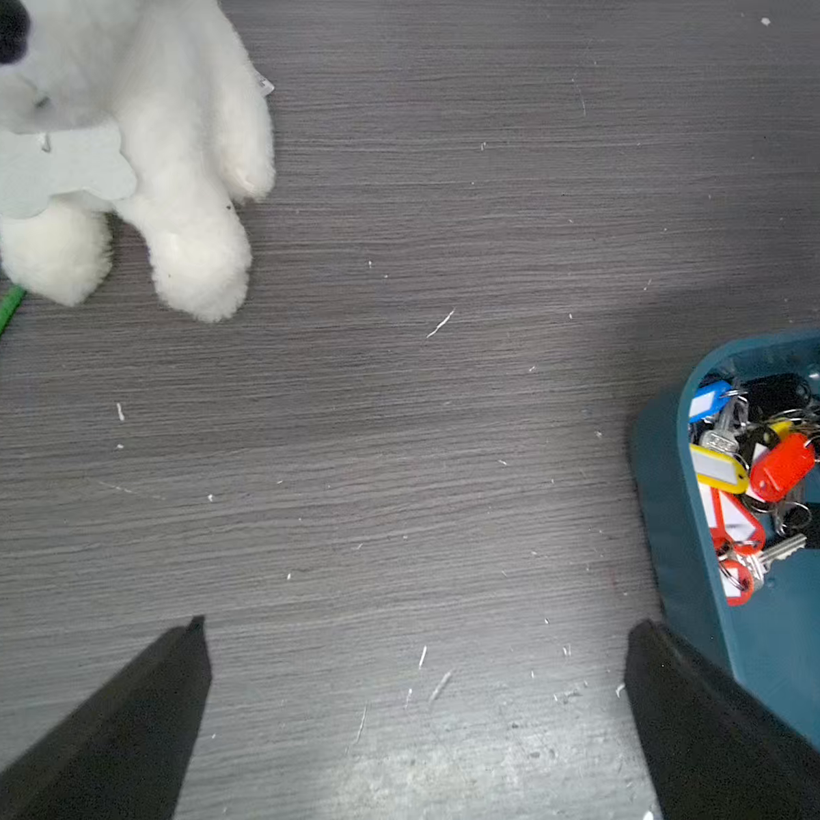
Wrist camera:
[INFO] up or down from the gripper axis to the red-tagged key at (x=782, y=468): Down
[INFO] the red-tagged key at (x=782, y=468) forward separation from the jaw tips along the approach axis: 15.5 centimeters
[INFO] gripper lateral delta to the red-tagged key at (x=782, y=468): Right 21.6 centimeters
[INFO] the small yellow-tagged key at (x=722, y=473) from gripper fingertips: 24.9 centimeters
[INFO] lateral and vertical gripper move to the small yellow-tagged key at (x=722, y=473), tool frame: Right 18.3 centimeters, down 6.9 centimeters
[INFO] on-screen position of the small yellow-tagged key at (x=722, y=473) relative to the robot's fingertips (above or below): Above
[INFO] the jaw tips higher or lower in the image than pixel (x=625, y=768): Higher
